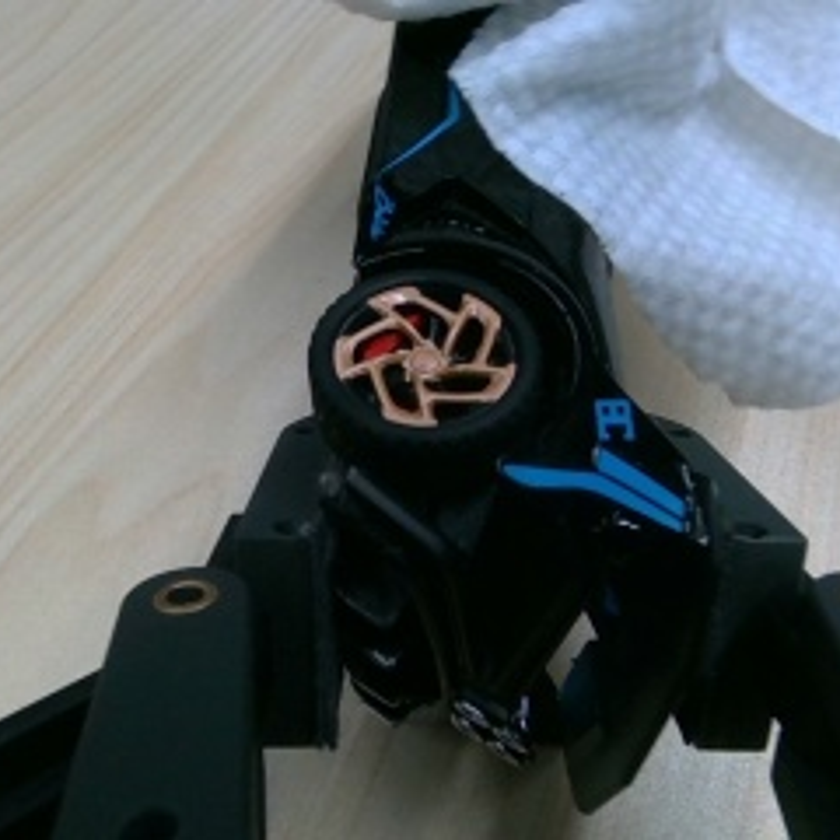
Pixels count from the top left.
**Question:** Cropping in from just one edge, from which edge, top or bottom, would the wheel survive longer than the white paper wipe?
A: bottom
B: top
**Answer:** B

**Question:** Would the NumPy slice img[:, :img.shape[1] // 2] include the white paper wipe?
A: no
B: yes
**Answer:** A

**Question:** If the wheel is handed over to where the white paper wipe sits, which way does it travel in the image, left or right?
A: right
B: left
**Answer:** A

